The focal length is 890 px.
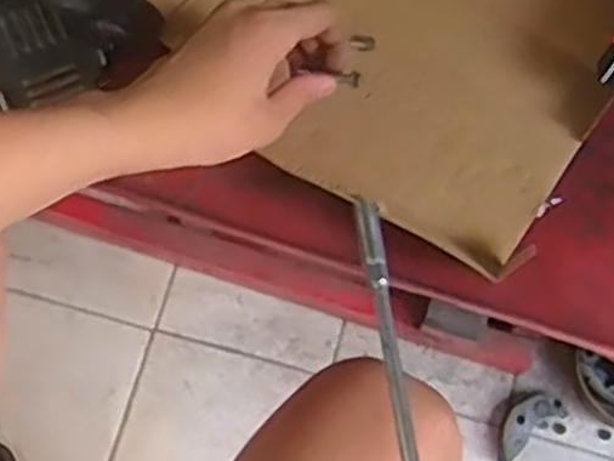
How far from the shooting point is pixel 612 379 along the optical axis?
934 mm

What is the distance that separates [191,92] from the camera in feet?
1.431

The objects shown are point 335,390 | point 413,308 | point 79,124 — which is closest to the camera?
point 79,124

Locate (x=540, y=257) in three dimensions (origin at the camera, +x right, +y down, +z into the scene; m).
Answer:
(0.139, 0.016, 0.526)

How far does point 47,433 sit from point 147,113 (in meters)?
0.623

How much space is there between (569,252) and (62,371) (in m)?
0.620

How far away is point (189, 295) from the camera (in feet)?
3.212

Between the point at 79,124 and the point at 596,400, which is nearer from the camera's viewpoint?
the point at 79,124

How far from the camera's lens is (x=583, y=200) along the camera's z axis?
1.759ft

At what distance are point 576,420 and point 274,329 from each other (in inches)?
13.20

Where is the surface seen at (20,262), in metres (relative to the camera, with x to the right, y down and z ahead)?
(-0.314, 0.035, 0.987)

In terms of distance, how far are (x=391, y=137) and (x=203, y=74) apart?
0.493 ft

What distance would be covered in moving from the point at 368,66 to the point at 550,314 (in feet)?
0.619

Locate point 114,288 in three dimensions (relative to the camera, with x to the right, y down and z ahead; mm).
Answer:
(-210, 63, 984)

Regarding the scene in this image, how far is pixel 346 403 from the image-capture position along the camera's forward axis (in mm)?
522

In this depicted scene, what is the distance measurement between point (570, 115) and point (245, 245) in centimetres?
45.3

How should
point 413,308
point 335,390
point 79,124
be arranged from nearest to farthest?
point 79,124, point 335,390, point 413,308

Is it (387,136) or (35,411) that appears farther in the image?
(35,411)

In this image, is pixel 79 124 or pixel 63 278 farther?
pixel 63 278

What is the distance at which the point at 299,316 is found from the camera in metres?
0.984

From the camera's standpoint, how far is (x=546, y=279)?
523 millimetres

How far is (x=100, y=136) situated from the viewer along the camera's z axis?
40.6 centimetres

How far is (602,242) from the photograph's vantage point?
528 millimetres
